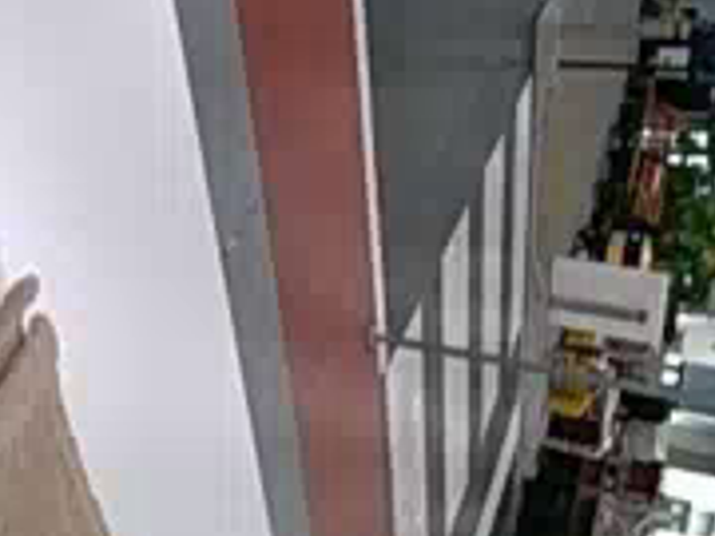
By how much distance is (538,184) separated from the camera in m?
7.265

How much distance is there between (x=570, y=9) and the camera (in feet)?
24.291

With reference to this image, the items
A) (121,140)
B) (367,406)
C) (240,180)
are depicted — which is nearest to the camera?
(121,140)

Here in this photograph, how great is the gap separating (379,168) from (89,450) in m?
3.109

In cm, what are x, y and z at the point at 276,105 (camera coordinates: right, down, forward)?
(-23.8, -46.7, 246.6)

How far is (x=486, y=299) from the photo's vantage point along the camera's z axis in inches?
234.70

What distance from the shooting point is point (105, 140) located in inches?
15.12

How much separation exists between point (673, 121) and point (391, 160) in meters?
10.319

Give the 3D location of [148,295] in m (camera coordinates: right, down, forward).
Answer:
(-0.109, 0.015, 0.439)

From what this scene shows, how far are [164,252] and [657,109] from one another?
1351.8 centimetres

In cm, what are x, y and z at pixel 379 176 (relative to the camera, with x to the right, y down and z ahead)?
(6.9, -36.2, 348.9)

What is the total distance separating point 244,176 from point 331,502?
5.388ft

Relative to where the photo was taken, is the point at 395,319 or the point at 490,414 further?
the point at 490,414

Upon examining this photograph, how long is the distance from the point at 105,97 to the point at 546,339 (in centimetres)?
800.0

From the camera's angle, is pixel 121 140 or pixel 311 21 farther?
pixel 311 21

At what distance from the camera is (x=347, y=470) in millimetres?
3612

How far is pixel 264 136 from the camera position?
2.416 m

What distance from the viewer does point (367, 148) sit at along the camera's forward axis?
332.8 centimetres

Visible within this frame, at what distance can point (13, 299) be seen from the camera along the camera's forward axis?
0.336 meters

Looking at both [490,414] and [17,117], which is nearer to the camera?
[17,117]

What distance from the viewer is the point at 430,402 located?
4916 millimetres

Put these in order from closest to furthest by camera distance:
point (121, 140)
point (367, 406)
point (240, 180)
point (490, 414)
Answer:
point (121, 140), point (240, 180), point (367, 406), point (490, 414)

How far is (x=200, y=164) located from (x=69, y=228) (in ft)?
0.386
